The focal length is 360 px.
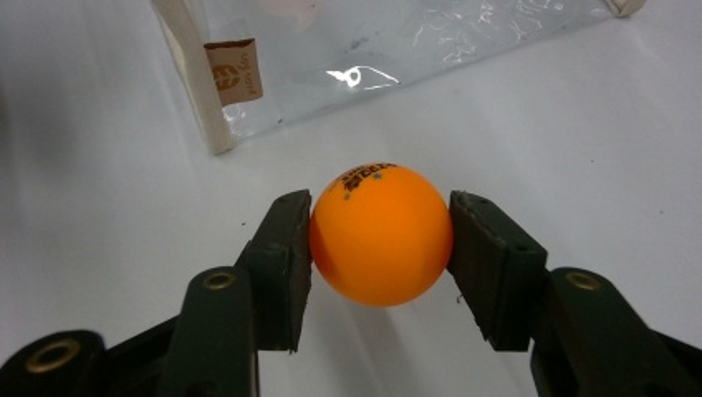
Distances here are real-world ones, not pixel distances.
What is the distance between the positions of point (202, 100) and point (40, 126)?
0.100m

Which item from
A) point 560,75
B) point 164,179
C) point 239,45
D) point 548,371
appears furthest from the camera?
point 560,75

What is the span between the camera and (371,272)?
0.074 meters

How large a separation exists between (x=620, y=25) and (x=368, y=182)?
0.730 feet

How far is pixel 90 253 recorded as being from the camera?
0.148m

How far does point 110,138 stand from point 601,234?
22.9 cm

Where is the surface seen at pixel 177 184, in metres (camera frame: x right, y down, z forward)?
(-0.077, -0.007, 0.160)

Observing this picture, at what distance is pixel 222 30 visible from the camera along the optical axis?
0.195 meters

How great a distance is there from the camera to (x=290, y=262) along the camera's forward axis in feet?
0.232

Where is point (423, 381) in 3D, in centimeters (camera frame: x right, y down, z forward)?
(2.8, 6.8, 13.4)

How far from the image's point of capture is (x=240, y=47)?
12.1cm

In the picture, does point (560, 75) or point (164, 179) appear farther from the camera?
point (560, 75)

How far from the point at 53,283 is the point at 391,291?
0.144 metres

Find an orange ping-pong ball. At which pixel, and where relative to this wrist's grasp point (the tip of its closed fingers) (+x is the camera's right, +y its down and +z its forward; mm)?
(381, 234), offset (-3, -1, -40)

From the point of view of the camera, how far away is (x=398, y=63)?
190mm

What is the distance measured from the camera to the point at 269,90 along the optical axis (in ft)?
0.594

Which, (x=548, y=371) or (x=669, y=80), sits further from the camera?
(x=669, y=80)

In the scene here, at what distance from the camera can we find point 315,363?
135 mm
